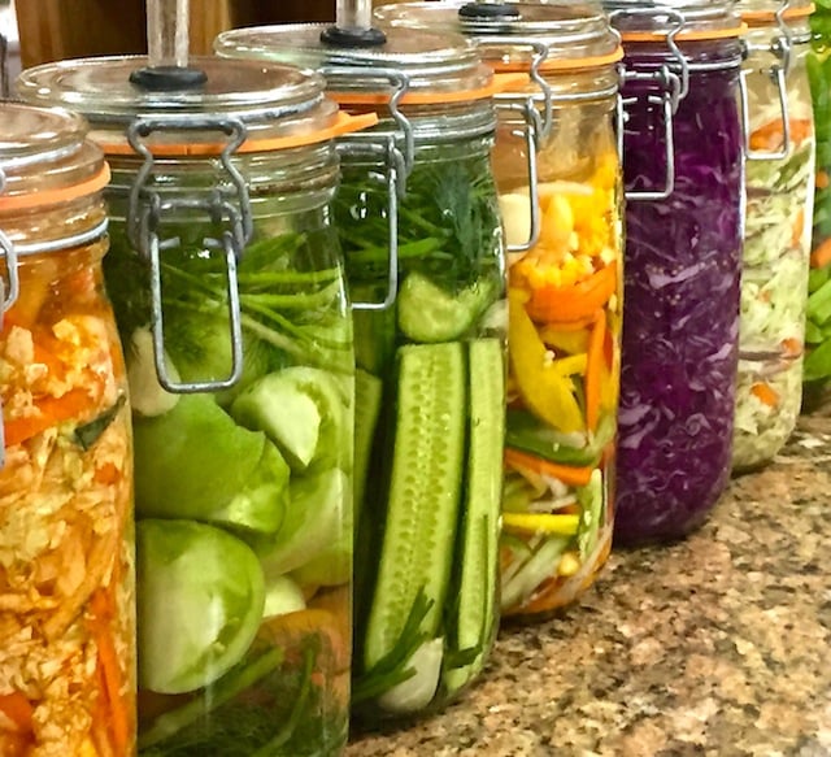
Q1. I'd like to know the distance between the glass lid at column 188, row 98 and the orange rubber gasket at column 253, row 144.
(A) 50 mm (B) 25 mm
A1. (B)

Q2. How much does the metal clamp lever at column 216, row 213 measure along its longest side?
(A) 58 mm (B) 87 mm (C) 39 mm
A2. (B)

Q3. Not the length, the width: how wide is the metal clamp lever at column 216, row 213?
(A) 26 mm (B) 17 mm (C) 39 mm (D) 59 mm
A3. (C)

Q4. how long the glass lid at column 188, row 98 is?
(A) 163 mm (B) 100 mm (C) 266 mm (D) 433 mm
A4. (B)

